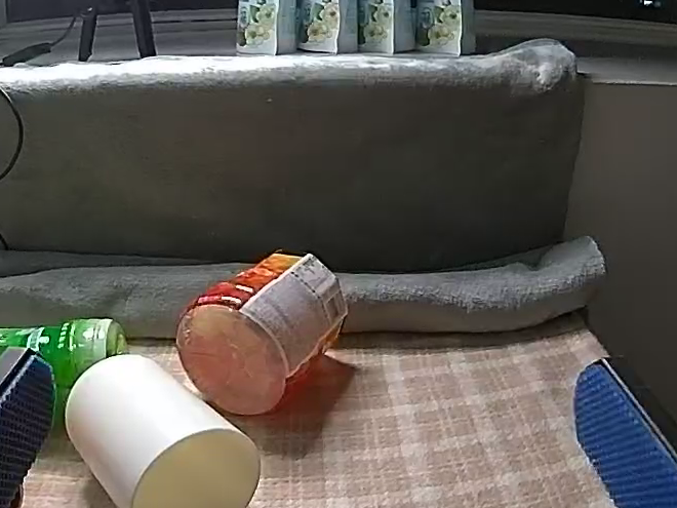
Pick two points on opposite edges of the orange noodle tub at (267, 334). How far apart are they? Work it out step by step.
Actual size ≈ 7.2 cm
Edges: (214, 286), (305, 367)
Apparent size = √((305 − 214)² + (367 − 286)²) = 122 px
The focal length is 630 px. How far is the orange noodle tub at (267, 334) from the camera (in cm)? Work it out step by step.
Distance from the camera = focal length × actual size ÷ apparent size = 630 × 7.2 ÷ 122 = 37.2 cm
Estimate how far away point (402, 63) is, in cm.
48.6
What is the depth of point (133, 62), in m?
0.514
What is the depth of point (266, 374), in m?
0.357
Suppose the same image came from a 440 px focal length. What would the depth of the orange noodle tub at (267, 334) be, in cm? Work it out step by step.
Distance from the camera = focal length × actual size ÷ apparent size = 440 × 7.2 ÷ 122 = 26.0 cm
